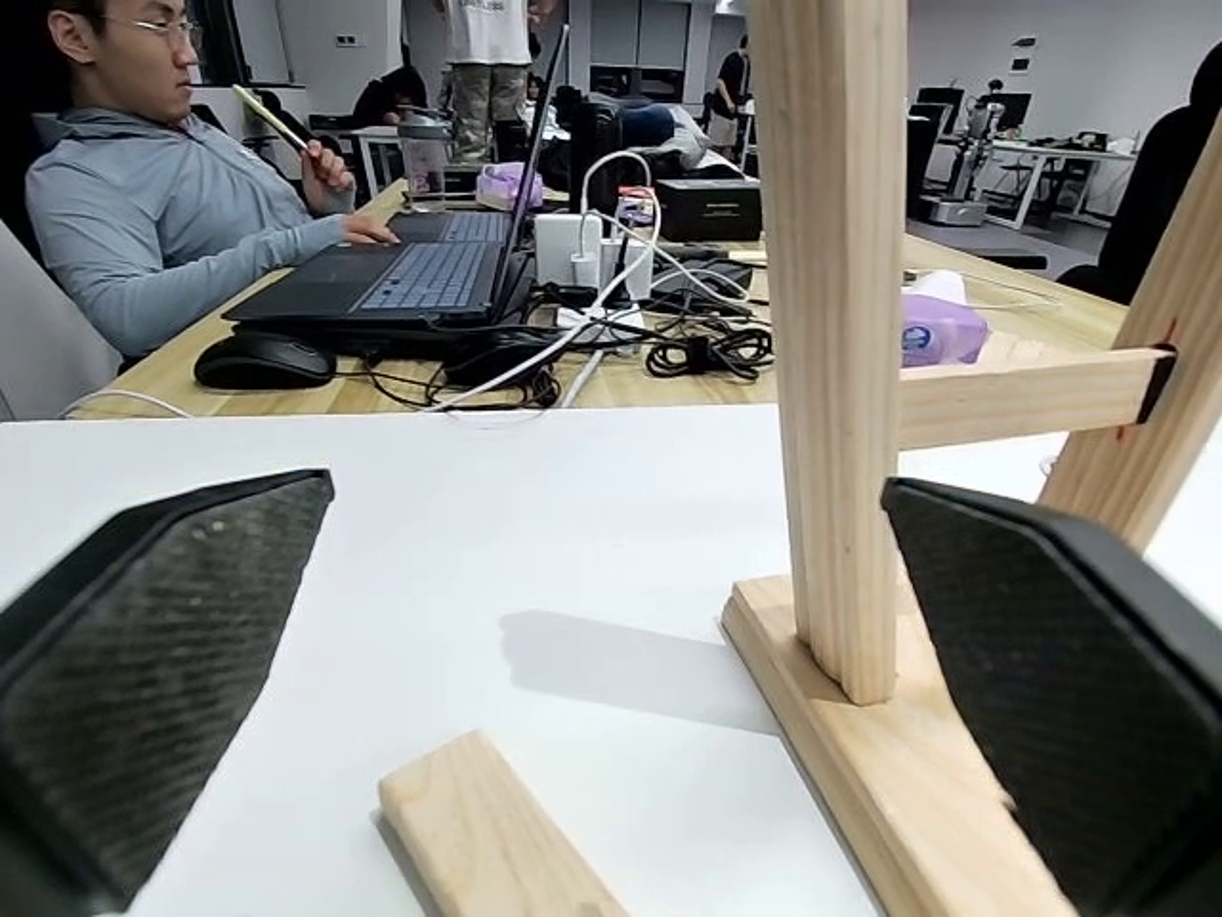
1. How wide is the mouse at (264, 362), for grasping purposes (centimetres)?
4.9
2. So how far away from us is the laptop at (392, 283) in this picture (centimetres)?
68.0
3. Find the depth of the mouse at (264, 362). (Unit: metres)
0.496
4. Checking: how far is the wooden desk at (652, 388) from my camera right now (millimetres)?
539
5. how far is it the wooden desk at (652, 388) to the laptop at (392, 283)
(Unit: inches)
14.0
